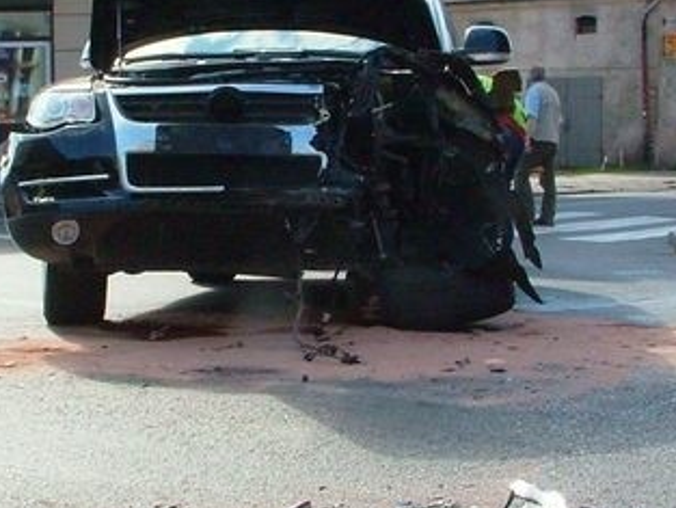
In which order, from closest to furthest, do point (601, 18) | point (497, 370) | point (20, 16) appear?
point (497, 370) < point (20, 16) < point (601, 18)

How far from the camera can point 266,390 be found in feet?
21.9

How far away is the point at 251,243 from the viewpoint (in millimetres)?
7354

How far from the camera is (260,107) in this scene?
24.1 ft

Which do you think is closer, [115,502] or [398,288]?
[115,502]

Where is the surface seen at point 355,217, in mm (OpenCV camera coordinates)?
(84, -180, 7230)

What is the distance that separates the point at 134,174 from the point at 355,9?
106 inches

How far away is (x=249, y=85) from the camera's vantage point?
291 inches

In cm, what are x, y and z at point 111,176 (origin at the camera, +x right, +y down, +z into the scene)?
(-113, -39, 737)

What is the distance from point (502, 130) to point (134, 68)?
211 cm

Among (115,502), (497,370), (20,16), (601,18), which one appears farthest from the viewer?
(601,18)

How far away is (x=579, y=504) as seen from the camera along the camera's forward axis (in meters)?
4.76

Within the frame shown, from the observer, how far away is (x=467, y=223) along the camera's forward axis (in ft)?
27.0

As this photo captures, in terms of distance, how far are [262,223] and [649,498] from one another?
2921 millimetres

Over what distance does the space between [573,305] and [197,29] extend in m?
3.04

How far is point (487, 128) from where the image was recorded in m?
8.26

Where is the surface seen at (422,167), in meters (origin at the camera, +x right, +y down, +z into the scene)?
(0.45, -0.46, 7.96)

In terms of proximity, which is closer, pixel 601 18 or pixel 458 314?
pixel 458 314

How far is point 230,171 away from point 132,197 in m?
0.50

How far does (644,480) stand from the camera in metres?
5.10

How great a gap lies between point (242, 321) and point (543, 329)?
1.77 metres

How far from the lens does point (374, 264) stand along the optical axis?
7627mm

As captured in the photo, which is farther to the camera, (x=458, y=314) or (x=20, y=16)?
(x=20, y=16)
